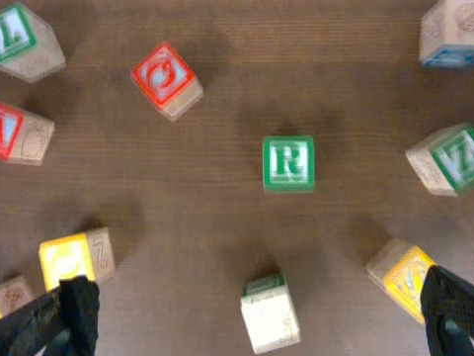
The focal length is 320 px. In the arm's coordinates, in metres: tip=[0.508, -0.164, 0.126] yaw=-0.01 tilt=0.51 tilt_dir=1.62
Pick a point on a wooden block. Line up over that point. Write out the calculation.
Wooden block: at (20, 39)
Where the gripper would land: (255, 237)
Gap right in the picture ≈ -0.151 m
Gap up in the picture ≈ 0.128 m
Picture right, in the arm's axes = (cos(yaw), sin(yaw)) = (cos(-0.01), sin(-0.01)) = (1.000, -0.010)
Picture up, in the arm's axes = (-sin(yaw), cos(yaw)) = (0.010, 1.000)
Move = gap right * picture right + gap up * picture up = -0.151 * (1.000, -0.010) + 0.128 * (0.010, 1.000) = (-0.150, 0.130) m
Goal = tip + move = (0.508, -0.164) + (-0.150, 0.130) = (0.358, -0.034) m
Distance to move = sqrt((-0.150)^2 + 0.130^2) = 0.198 m
Already lined up (within 0.02 m)? 0.198 >= 0.02, so no
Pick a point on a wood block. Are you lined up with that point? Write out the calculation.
Wood block: at (450, 159)
Where the gripper would land: (255, 237)
Gap right in the picture ≈ 0.117 m
Gap up in the picture ≈ 0.052 m
Picture right, in the arm's axes = (cos(yaw), sin(yaw)) = (cos(-0.01), sin(-0.01)) = (1.000, -0.010)
Picture up, in the arm's axes = (-sin(yaw), cos(yaw)) = (0.010, 1.000)
Move = gap right * picture right + gap up * picture up = 0.117 * (1.000, -0.010) + 0.052 * (0.010, 1.000) = (0.118, 0.051) m
Goal = tip + move = (0.508, -0.164) + (0.118, 0.051) = (0.626, -0.113) m
Distance to move = sqrt(0.118^2 + 0.051^2) = 0.129 m
Lined up (within 0.02 m)? 0.129 >= 0.02, so no
